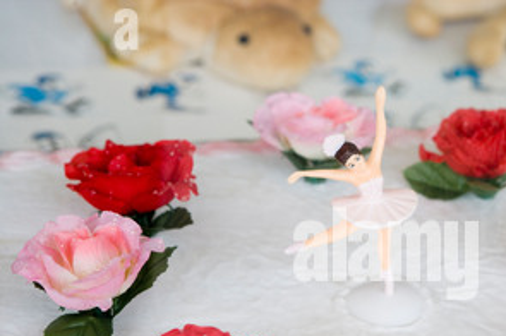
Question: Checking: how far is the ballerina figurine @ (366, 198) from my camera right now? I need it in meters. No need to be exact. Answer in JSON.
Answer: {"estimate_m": 0.66}

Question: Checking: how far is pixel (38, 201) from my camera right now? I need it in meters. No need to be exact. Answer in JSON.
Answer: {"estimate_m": 0.77}

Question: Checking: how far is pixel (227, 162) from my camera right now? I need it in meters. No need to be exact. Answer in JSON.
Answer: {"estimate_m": 0.82}

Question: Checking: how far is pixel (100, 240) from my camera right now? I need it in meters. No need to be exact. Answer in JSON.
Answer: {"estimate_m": 0.66}

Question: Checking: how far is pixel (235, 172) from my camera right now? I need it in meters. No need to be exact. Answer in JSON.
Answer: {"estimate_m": 0.81}

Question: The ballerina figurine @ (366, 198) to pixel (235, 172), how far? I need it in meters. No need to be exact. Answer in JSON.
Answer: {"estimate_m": 0.16}

